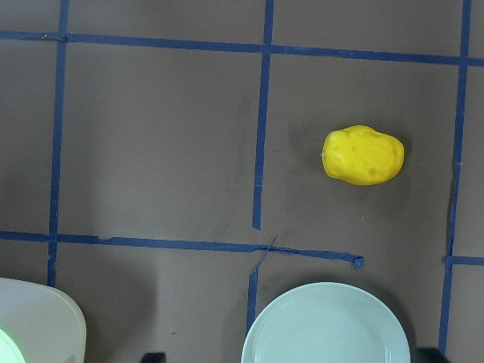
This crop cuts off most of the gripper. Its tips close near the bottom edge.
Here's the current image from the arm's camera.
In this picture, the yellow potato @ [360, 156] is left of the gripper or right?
For the yellow potato @ [360, 156], it's right.
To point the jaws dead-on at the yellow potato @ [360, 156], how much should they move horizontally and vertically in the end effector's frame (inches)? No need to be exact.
Shift 4in right and 4in up.
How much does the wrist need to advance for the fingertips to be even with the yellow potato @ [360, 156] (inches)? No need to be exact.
Looks like 11in.
